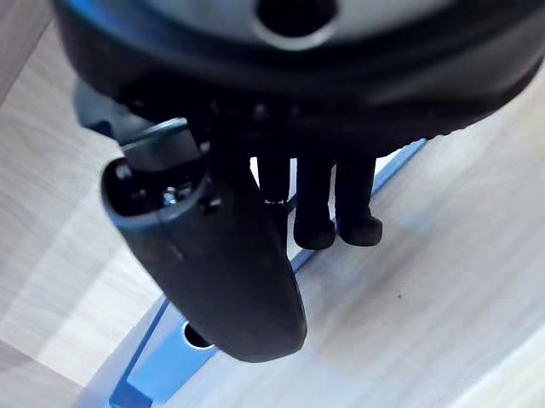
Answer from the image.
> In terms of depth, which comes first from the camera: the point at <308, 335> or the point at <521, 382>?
point at <521, 382>
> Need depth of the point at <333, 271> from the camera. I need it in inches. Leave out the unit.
6.5
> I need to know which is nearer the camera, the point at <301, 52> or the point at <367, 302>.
point at <301, 52>
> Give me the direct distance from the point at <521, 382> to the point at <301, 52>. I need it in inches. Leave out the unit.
3.7
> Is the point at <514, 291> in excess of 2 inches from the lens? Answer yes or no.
yes
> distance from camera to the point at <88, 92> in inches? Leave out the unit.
1.9
